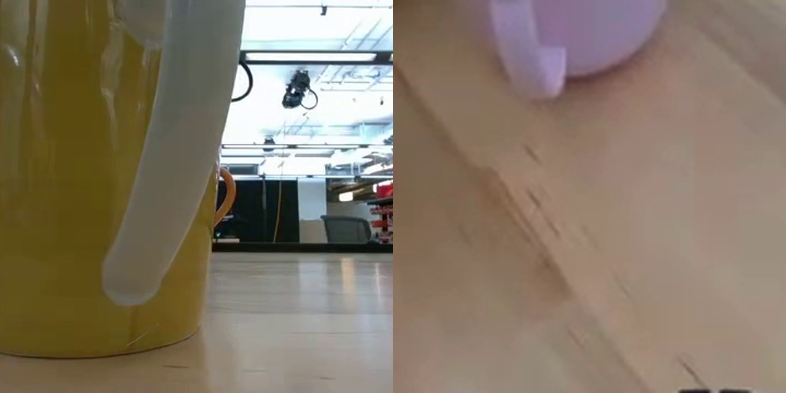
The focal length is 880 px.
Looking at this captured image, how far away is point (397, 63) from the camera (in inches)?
15.31

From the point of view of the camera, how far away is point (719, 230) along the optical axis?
11.99 inches

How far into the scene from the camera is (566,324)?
0.29 meters

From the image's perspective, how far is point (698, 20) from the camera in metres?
0.38

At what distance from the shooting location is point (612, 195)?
0.32 meters

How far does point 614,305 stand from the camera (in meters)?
0.29

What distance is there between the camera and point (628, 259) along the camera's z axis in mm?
302

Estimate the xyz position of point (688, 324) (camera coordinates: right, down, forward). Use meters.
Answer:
(0.032, 0.042, 0.281)

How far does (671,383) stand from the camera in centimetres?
26.8

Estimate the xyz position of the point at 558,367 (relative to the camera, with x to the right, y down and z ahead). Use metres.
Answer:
(-0.010, 0.055, 0.278)

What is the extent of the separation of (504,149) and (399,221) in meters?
0.05

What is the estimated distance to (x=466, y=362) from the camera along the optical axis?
11.19 inches

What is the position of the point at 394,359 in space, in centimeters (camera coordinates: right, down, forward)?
(-6.4, 5.4, 28.9)
